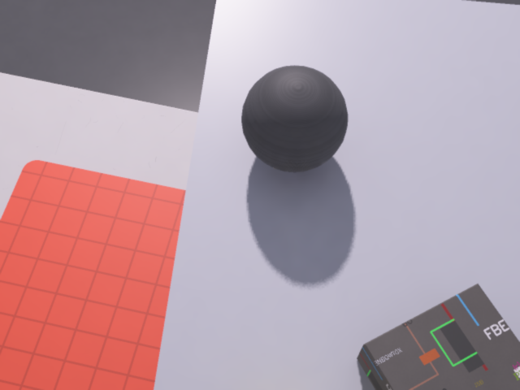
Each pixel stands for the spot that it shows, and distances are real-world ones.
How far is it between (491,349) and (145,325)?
411mm

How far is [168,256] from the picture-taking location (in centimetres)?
76.4

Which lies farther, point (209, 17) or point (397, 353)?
point (209, 17)

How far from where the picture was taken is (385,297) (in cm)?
44.1

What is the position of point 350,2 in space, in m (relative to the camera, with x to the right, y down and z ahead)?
(0.068, -0.145, 0.553)

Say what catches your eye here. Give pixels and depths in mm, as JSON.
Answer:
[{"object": "ball", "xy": [294, 119], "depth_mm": 428}]

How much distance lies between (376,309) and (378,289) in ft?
0.043

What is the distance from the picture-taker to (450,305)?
408 millimetres

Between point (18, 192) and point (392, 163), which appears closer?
point (392, 163)

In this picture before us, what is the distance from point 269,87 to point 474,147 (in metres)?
0.153

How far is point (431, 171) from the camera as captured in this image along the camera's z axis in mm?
484

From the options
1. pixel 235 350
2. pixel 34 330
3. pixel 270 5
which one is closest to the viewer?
pixel 235 350

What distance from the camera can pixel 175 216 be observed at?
78.7cm

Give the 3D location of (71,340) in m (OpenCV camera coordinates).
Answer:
(-0.184, 0.142, 0.720)

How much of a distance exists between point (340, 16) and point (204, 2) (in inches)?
52.68

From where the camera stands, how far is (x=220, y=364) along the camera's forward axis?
41.9 cm

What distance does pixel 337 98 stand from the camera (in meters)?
0.441

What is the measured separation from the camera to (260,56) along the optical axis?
0.526 metres
